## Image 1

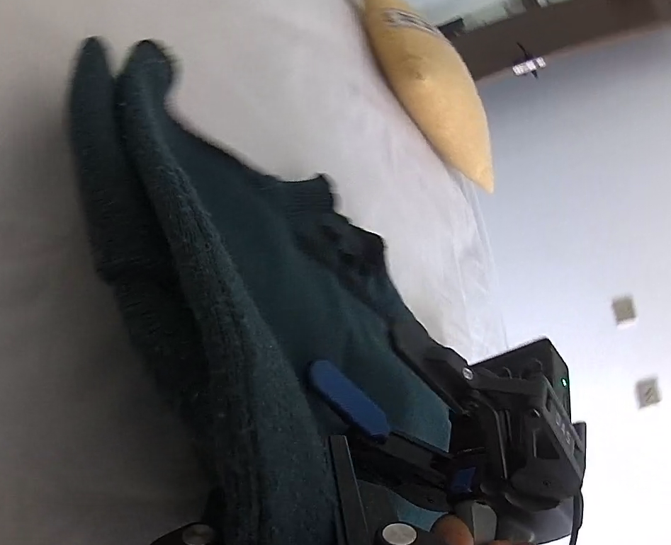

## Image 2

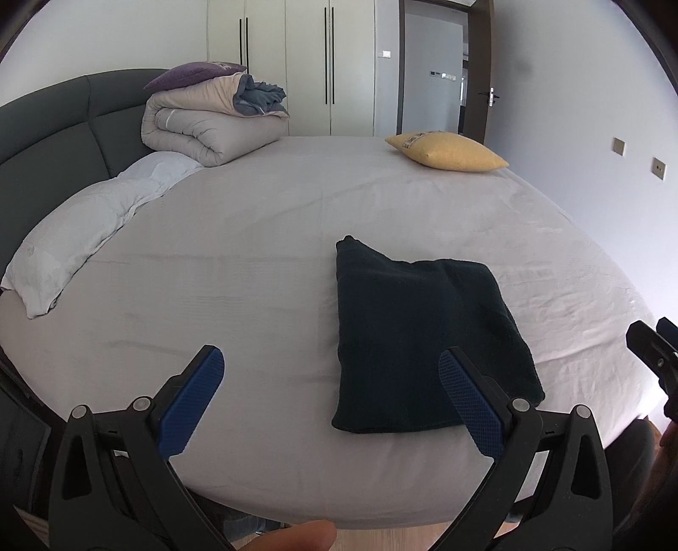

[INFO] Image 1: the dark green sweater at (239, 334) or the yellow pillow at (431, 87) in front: the dark green sweater
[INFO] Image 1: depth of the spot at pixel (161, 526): 0.152 meters
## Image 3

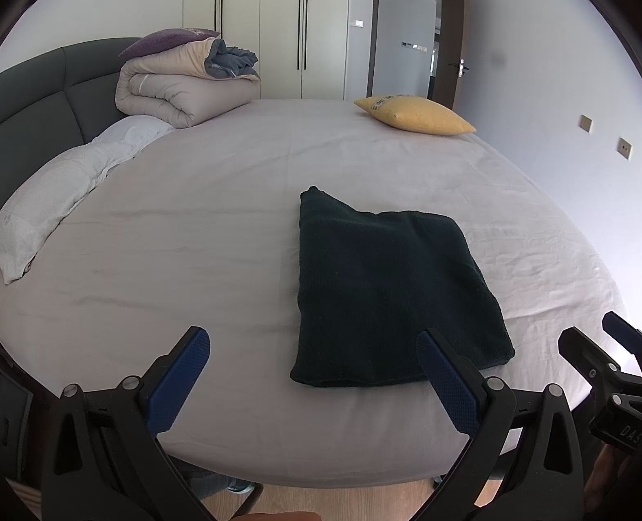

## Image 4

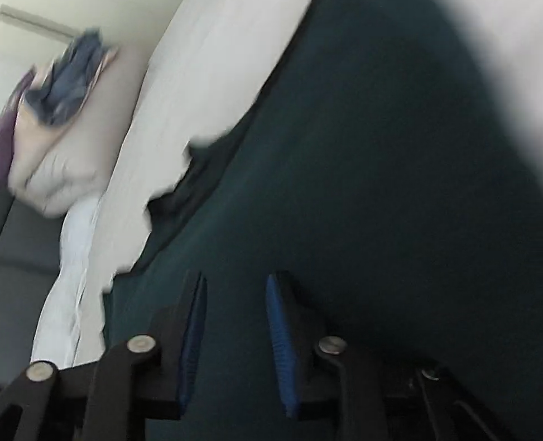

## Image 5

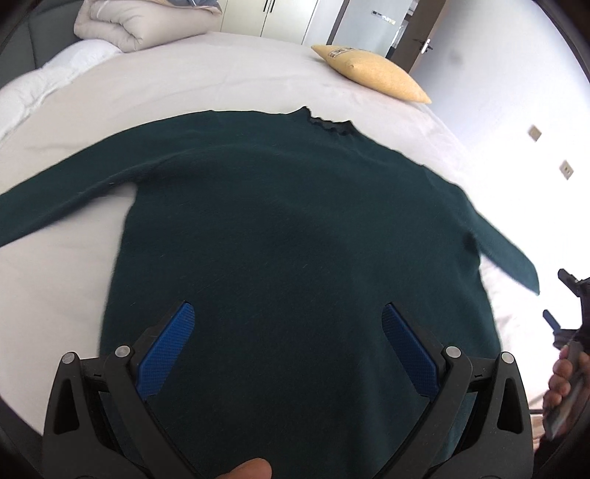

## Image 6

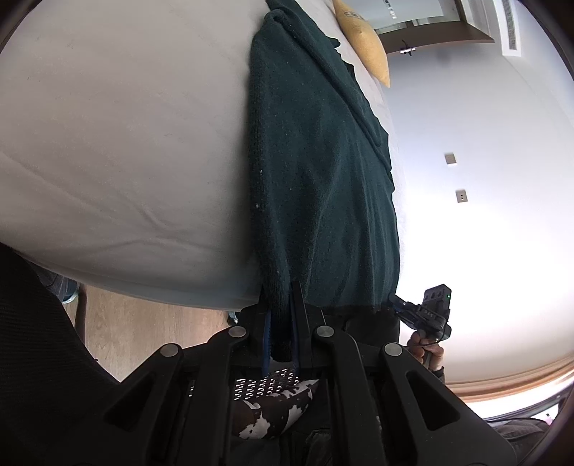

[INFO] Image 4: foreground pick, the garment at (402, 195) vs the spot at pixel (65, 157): the garment at (402, 195)
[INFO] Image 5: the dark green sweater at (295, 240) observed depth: 0.206 meters
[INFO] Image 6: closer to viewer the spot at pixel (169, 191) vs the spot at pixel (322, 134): the spot at pixel (169, 191)
